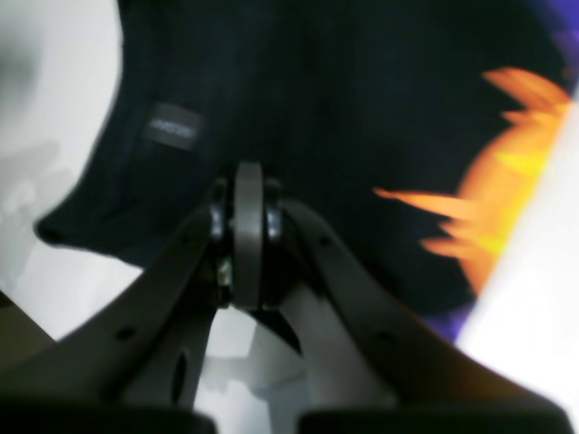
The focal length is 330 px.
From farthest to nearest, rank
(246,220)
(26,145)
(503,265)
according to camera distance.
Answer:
(26,145) → (503,265) → (246,220)

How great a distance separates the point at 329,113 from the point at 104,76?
0.193 m

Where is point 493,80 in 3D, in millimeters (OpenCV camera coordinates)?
(95, -64, 166)

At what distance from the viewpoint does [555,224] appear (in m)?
0.158

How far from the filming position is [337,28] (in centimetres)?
18.8

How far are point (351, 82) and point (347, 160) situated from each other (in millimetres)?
43

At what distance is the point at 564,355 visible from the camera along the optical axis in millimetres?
158

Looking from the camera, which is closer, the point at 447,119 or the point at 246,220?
the point at 246,220

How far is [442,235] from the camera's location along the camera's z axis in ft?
0.559

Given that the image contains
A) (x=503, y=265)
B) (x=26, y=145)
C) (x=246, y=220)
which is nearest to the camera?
(x=246, y=220)

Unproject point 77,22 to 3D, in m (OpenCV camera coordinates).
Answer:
(-0.182, -0.168, 0.265)

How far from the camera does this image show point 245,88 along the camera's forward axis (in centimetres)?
20.2

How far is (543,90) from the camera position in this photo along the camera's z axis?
159 millimetres

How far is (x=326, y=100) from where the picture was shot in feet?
0.625

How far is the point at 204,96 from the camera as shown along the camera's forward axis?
0.207 m

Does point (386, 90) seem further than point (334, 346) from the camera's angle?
Yes

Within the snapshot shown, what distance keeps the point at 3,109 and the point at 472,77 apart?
15.43 inches

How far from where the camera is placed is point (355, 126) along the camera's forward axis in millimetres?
186

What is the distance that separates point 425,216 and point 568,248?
0.191ft

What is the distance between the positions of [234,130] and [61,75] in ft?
0.634

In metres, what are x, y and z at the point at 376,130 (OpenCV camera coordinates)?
(0.046, -0.046, 0.182)

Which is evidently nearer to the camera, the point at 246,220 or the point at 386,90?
the point at 246,220

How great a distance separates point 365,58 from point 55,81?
0.876 feet
